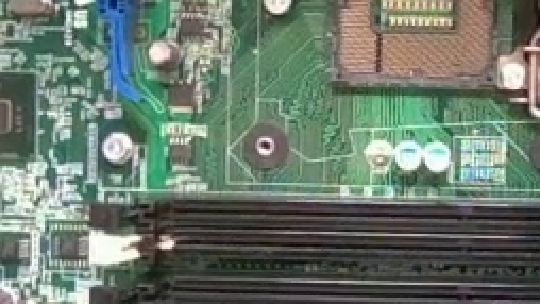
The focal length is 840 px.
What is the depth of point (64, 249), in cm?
22.2
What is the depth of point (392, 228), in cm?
21.7
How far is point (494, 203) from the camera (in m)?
0.217
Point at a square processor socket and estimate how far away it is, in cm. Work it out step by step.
Location: (415, 18)
Opposite edges: (339, 6), (494, 6)
Size in the image = 494 - 339 = 155 px
True size ≈ 4.0 cm
Depth = focal length · true size / size in the image = 840 · 4.0 / 155 = 21.7 cm
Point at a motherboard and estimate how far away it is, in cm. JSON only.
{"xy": [183, 145], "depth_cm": 22.1}
